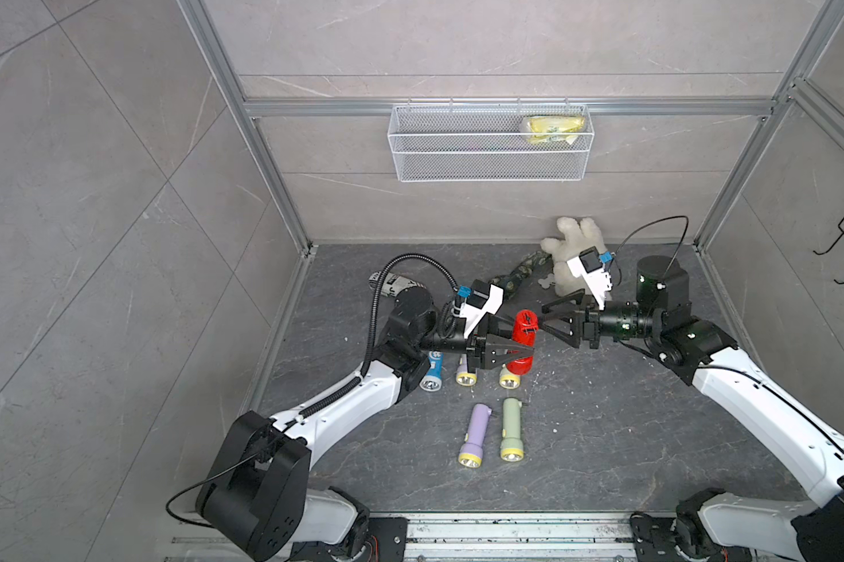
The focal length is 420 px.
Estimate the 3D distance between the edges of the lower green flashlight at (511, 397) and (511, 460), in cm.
12.4
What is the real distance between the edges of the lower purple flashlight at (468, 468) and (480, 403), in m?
0.128
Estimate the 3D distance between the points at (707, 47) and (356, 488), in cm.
113.6
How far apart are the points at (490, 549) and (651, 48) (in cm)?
101.6
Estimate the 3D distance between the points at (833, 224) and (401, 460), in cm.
97.8
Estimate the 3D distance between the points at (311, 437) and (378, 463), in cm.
43.6
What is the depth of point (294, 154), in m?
1.043
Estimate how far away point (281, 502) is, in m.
0.421
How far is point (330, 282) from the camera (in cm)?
114.9
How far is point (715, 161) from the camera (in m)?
1.056
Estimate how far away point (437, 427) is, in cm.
88.7
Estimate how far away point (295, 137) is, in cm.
101.4
